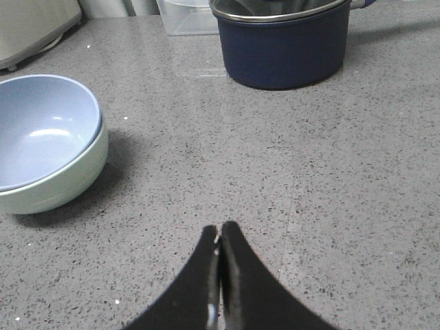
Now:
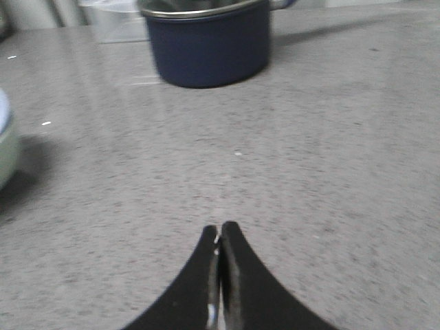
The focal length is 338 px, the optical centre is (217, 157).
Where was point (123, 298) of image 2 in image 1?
hidden
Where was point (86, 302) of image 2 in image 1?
hidden
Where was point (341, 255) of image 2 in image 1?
out of view
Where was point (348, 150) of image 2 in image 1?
out of view
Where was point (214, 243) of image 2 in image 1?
on the gripper
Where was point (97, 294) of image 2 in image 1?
hidden
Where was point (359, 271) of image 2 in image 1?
out of view
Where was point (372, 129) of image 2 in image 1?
out of view
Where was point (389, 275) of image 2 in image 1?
out of view
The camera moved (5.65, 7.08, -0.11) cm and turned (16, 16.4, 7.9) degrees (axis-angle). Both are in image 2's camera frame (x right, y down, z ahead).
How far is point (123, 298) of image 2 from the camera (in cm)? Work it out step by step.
In image 1: hidden, so can't triangulate
Depth ≈ 19.2 cm
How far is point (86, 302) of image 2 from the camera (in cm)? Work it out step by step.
In image 1: hidden, so can't triangulate
Depth ≈ 19.1 cm
